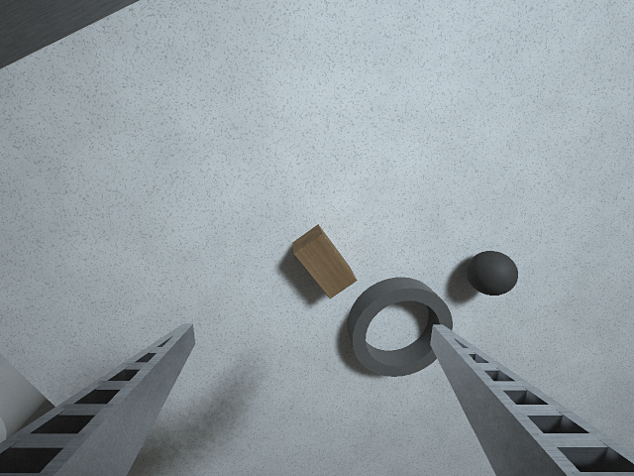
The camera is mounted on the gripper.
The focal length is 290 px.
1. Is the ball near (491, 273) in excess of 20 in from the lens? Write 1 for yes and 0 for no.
0
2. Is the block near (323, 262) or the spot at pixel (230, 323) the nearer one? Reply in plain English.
Closer: the block near (323, 262)
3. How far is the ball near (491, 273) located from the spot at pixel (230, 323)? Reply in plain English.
About 9.9 in.
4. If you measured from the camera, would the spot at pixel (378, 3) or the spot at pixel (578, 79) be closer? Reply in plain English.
The spot at pixel (378, 3), it seems.
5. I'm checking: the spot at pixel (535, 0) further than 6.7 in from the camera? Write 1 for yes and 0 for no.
1
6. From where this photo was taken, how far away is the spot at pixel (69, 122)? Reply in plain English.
Around 8.7 in.
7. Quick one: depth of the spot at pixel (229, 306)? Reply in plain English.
11.1 in or so.
